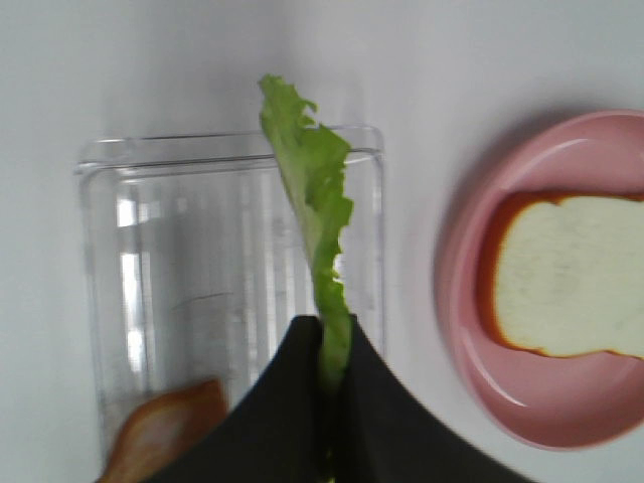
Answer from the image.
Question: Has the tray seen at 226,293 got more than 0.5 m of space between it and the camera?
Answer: no

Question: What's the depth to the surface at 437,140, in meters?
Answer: That's 0.294 m.

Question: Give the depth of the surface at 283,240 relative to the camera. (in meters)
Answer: I'd say 0.275 m.

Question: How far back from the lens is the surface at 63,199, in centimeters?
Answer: The camera is 24.4 cm from the surface at 63,199.

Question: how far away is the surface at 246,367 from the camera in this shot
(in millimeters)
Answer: Maybe 277 mm.

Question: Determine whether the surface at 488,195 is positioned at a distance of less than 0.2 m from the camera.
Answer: no

